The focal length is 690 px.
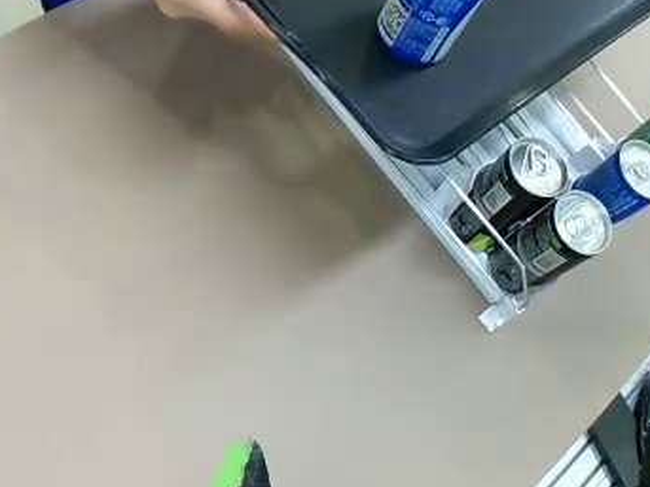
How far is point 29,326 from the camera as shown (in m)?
0.48

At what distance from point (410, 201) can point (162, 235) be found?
0.21m

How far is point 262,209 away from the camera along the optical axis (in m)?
0.56

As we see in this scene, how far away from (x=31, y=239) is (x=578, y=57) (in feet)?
1.48

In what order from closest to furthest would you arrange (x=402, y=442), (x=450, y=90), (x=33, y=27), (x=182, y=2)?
1. (x=182, y=2)
2. (x=450, y=90)
3. (x=402, y=442)
4. (x=33, y=27)

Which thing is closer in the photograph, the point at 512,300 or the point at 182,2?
the point at 182,2

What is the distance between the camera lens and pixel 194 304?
1.713ft

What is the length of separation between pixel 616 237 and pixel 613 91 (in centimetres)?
18.2

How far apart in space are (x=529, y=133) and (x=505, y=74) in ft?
0.59

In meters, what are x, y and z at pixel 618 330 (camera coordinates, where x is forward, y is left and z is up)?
(0.609, -0.278, -0.083)

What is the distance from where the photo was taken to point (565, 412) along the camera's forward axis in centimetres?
56.6

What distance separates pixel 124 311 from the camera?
507mm

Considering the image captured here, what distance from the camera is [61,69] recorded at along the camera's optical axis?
56.1cm

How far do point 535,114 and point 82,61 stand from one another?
437 mm

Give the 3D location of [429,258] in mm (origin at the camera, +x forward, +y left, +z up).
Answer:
(586, -89, -13)

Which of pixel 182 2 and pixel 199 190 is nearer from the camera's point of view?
pixel 182 2

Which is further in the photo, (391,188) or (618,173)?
(391,188)

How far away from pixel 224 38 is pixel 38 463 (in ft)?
1.29

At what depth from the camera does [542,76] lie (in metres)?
0.49

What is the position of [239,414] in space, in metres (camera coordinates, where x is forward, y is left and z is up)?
(0.501, 0.065, -0.127)

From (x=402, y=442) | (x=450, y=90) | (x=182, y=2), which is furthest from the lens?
(x=402, y=442)

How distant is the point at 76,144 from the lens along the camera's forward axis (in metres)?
0.54

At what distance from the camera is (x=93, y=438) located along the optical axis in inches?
18.49
